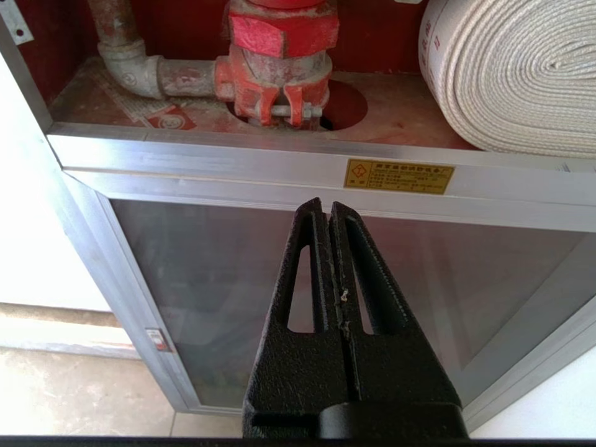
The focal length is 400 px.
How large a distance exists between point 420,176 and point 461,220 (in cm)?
7.4

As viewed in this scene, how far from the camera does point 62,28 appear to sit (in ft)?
1.324

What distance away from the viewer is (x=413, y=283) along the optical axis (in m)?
0.498

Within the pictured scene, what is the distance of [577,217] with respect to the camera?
15.14 inches

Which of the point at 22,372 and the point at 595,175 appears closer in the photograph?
the point at 595,175

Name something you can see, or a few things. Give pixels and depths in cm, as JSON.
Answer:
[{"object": "brass plate", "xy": [398, 176], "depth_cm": 36.2}, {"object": "valve", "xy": [281, 38], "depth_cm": 32.1}]

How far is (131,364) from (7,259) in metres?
0.474

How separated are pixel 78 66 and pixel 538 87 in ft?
1.542

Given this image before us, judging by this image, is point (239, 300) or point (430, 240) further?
point (239, 300)

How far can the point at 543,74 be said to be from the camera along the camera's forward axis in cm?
32.6

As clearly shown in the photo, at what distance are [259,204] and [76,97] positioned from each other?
225 mm

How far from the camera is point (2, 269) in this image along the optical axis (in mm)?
907

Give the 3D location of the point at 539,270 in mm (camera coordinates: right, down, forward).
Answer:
(280, 55, 462)

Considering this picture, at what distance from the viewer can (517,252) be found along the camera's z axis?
0.439 meters

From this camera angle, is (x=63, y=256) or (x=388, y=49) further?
(x=63, y=256)

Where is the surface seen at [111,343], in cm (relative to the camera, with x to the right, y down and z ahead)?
(-51.7, 33.2, 109.3)

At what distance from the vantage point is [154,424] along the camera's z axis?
3.514 ft

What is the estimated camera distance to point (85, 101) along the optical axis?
41.3 cm
